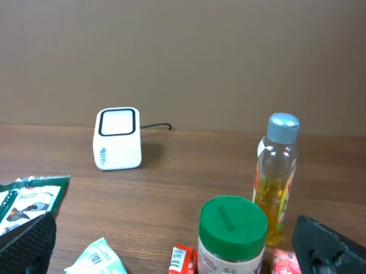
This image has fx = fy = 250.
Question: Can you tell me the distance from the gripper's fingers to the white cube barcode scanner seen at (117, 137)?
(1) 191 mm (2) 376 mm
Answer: 2

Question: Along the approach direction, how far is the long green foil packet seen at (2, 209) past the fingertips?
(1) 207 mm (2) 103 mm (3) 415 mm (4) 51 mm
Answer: 1

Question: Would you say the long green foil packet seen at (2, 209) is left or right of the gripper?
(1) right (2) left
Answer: 2

